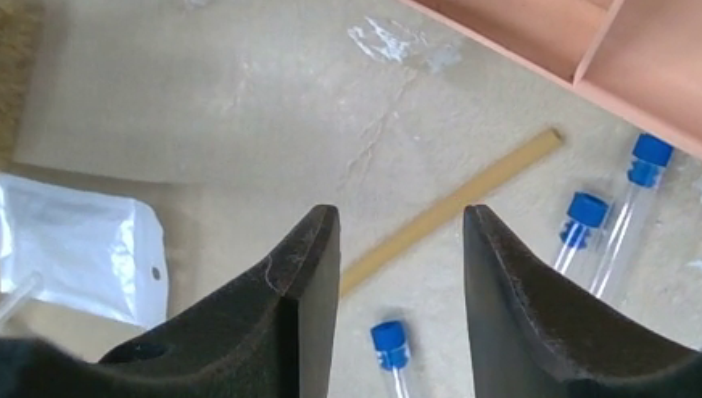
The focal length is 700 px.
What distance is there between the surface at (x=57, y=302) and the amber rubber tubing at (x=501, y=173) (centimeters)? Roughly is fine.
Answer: 21
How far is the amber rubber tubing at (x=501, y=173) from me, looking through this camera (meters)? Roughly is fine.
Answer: 0.26
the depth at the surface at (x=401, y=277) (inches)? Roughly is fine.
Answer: 11
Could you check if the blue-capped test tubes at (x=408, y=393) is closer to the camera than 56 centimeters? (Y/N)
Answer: Y
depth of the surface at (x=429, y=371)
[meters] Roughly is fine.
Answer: 0.29
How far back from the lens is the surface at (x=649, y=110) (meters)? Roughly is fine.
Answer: 0.21
